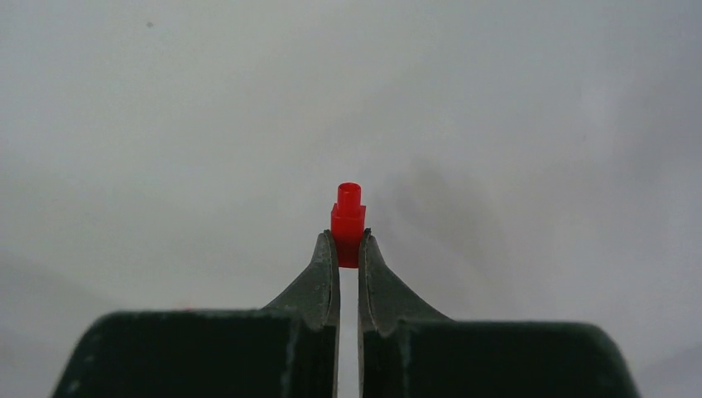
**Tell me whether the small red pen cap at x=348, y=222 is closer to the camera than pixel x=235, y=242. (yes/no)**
yes

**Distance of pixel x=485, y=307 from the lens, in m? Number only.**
0.290

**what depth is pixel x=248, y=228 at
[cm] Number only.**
18.7

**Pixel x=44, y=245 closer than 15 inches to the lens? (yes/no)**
yes

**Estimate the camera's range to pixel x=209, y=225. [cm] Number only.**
18.1

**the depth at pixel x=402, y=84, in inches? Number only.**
6.1

